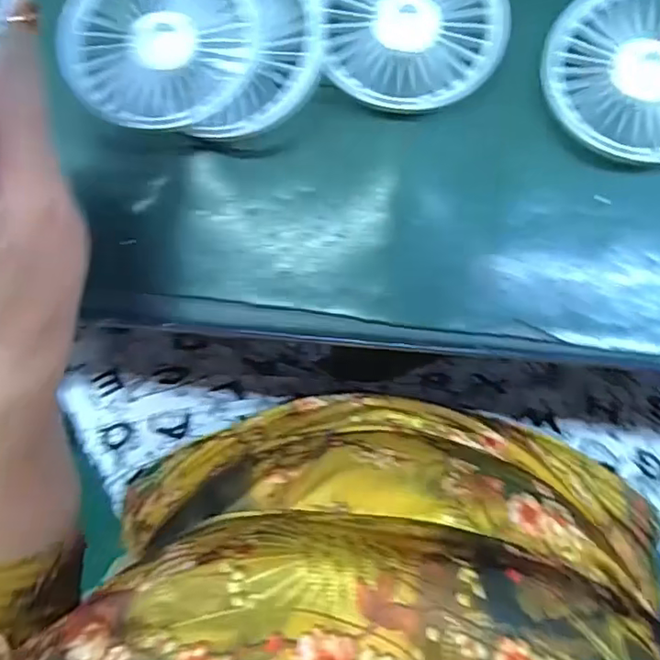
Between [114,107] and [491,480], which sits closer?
[114,107]

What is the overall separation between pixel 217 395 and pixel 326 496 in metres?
0.19

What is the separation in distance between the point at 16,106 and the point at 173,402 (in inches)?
11.53

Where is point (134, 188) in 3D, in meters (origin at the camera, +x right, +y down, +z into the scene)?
(-0.106, -0.077, 0.303)

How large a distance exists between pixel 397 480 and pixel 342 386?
197 millimetres

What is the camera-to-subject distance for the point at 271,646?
204mm

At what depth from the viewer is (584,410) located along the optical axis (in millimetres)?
450

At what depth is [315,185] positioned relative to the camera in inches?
11.02

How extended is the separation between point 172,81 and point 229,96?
0.093ft

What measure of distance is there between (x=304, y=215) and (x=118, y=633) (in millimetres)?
186

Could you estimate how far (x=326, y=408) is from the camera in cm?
40.0

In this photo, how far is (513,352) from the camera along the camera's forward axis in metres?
0.27

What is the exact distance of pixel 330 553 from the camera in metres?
0.23

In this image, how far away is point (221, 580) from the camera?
215mm

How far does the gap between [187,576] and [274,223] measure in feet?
0.52

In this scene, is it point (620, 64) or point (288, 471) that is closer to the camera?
point (620, 64)

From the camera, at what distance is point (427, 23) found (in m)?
0.27

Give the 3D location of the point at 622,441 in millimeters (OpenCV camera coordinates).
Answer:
(221, 83, 438)

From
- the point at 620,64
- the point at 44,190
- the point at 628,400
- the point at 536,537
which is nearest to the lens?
the point at 44,190

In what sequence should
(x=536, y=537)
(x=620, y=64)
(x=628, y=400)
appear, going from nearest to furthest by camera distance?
1. (x=620, y=64)
2. (x=536, y=537)
3. (x=628, y=400)

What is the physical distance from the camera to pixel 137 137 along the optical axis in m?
0.29

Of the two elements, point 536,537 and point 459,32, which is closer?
point 459,32

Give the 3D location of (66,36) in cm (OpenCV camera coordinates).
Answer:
(-12.4, -13.8, 25.8)
